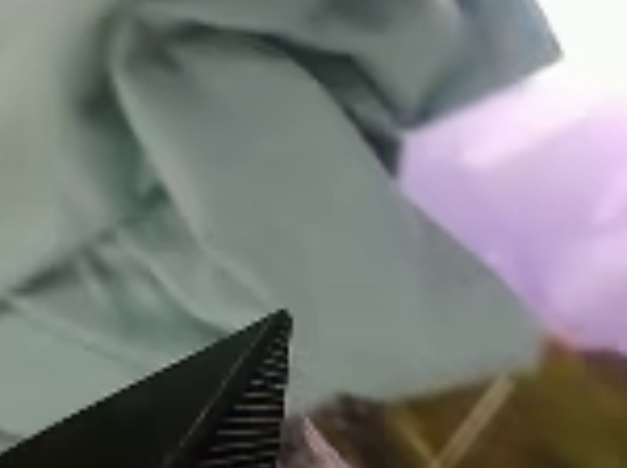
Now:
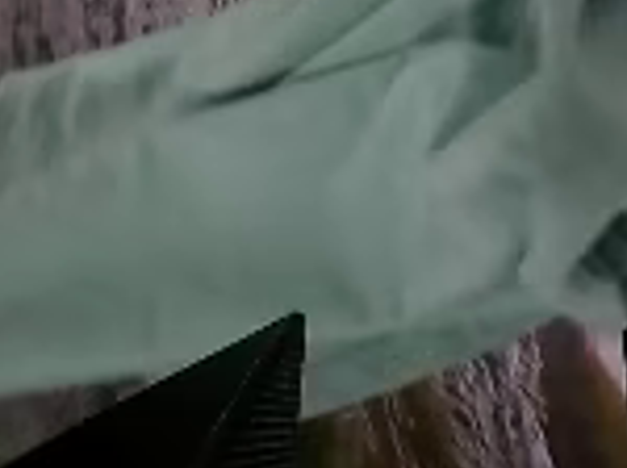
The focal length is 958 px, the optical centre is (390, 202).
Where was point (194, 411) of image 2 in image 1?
on the gripper
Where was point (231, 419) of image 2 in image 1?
on the gripper
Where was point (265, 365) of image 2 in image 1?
on the gripper
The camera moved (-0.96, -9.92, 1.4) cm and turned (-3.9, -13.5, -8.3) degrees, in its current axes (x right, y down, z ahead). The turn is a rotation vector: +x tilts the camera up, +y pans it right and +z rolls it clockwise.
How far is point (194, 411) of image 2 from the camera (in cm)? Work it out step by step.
Match in image 1: it moves with the camera, so can't triangulate
Depth by eye ~ 12.3 cm
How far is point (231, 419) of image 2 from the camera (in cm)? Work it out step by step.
Match in image 1: it moves with the camera, so can't triangulate
Depth by eye ~ 13.1 cm
